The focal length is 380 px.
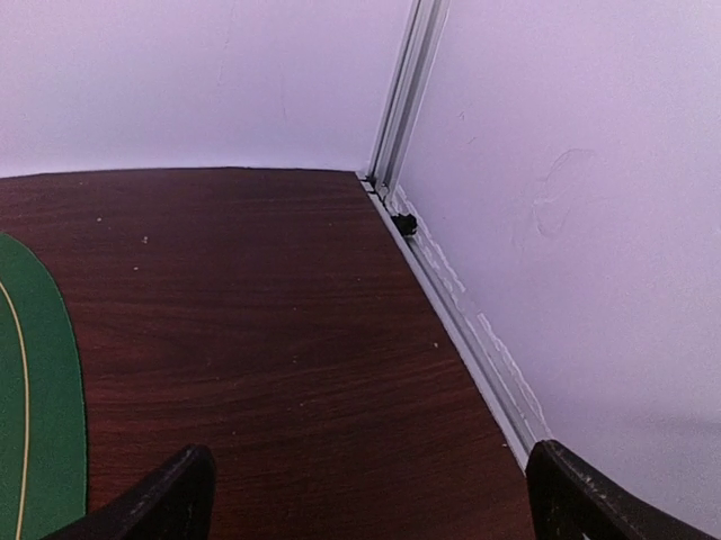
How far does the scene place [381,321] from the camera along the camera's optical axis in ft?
0.878

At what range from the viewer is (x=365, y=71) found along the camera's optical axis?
39.5 cm

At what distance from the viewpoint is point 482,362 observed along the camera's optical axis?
0.296 meters

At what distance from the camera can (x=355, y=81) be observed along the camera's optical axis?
400mm

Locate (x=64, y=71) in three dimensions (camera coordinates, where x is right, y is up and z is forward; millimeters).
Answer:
(-316, 206, 277)

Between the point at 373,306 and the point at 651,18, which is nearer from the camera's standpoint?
the point at 651,18

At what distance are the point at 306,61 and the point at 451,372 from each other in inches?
13.40

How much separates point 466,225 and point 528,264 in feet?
0.290

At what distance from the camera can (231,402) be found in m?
0.192

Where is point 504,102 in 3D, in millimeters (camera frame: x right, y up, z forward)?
(118, 140, 291)

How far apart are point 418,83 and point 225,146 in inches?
9.20

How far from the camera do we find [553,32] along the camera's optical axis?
22.6 centimetres

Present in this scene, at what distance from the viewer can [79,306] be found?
20.7 centimetres

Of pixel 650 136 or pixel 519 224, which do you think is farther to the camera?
pixel 519 224

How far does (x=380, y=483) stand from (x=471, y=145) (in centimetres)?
29.4

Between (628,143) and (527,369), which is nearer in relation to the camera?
(628,143)

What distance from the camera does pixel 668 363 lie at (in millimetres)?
166
